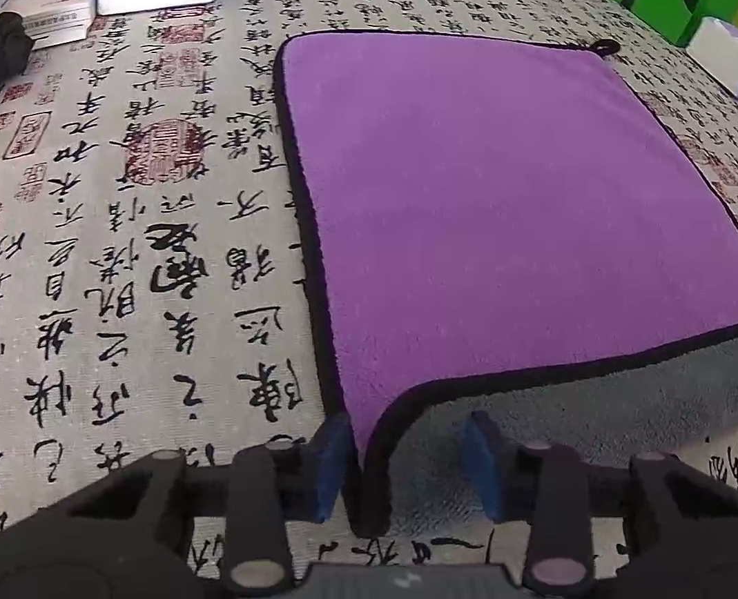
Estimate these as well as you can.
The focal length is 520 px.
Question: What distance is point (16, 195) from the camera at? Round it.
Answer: ~23 cm.

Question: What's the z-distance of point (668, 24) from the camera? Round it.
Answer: ~51 cm.

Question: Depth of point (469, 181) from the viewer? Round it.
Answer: ~27 cm.

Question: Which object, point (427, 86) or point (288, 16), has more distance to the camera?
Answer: Point (288, 16).

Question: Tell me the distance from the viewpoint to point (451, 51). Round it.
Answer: ~35 cm.

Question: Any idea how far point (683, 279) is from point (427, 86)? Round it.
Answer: ~20 cm.

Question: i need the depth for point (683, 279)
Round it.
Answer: ~25 cm.

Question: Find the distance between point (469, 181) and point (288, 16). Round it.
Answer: ~23 cm.

